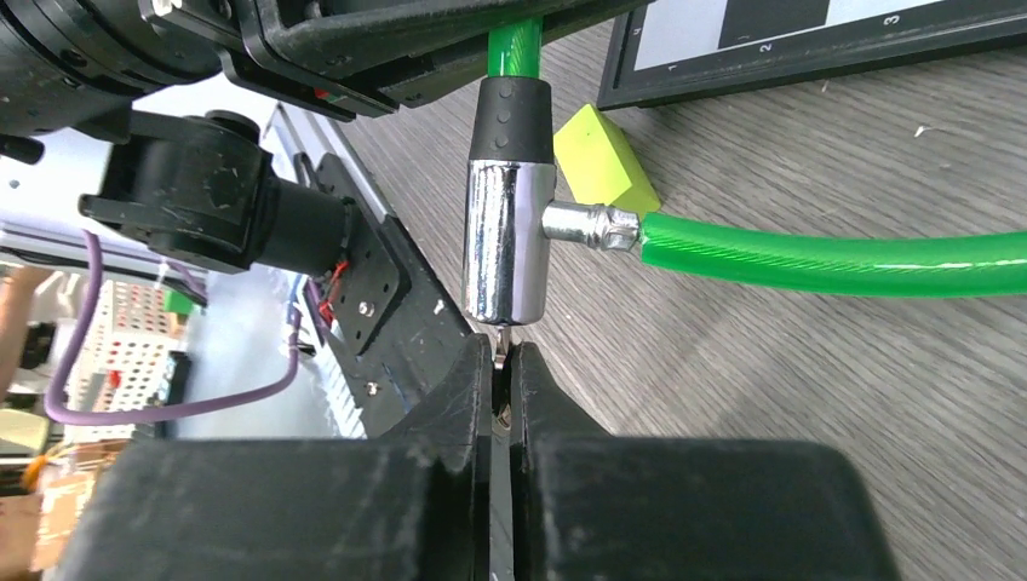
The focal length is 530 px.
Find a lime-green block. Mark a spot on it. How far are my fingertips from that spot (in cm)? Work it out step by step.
Where the fingertips would meet: at (505, 351), depth: about 14.9 cm
Lime-green block: at (608, 180), depth: about 20.7 cm
Ahead = object depth - fingertip depth = 20.7 - 14.9 = 5.8 cm
Right of the fingertips: about 3.9 cm
Down from the fingertips: about -6.1 cm
Straight-line distance = sqrt(ahead^2 + right^2 + down^2) = sqrt(5.8^2 + 3.9^2 + (-6.1)^2) = 9.3 cm
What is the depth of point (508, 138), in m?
0.12
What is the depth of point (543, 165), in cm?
12.1
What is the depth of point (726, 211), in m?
0.20
